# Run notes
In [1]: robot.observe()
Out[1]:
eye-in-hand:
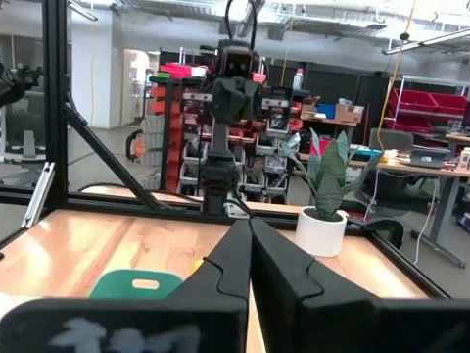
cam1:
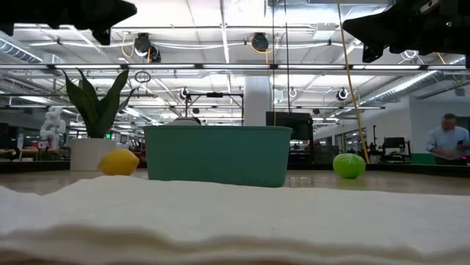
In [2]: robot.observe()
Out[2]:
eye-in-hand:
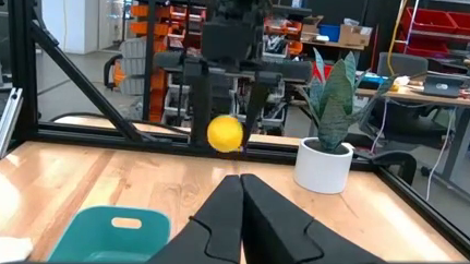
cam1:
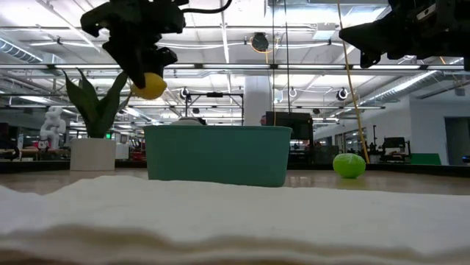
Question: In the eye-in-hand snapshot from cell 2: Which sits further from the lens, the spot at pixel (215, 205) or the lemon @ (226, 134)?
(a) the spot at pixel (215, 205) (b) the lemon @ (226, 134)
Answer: (b)

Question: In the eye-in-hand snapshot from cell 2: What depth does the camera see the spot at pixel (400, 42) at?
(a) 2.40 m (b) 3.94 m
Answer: (b)

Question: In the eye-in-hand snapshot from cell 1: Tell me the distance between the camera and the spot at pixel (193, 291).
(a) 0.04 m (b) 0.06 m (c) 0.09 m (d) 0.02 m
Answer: (b)

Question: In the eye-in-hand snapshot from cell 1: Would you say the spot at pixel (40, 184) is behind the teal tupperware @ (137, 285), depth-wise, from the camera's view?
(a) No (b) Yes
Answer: (b)

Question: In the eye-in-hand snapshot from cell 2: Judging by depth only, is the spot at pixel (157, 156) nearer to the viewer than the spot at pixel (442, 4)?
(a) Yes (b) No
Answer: (a)

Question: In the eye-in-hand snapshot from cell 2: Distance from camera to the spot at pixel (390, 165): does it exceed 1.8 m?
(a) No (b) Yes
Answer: (a)

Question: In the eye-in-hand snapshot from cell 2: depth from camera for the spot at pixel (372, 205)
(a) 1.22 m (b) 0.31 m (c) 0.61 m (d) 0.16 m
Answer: (c)

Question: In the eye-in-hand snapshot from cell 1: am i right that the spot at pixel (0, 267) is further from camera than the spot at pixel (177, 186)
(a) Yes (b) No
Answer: (b)

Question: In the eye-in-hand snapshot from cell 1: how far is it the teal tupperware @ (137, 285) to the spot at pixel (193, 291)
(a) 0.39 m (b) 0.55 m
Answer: (a)

